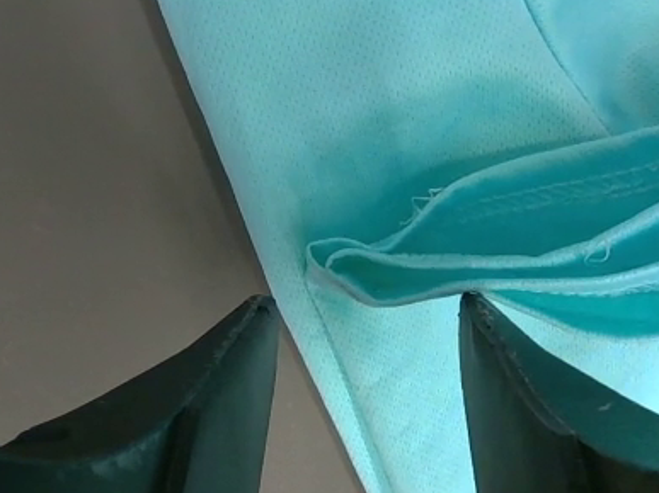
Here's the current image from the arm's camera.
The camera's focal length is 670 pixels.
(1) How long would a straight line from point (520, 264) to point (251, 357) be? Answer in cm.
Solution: 7.0 cm
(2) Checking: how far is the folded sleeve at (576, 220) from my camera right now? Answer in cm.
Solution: 16.3 cm
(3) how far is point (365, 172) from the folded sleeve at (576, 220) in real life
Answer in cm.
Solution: 5.4 cm
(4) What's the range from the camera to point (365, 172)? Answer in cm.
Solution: 15.9 cm
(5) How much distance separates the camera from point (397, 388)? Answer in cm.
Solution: 18.0 cm
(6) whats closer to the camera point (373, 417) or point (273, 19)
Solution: Point (273, 19)
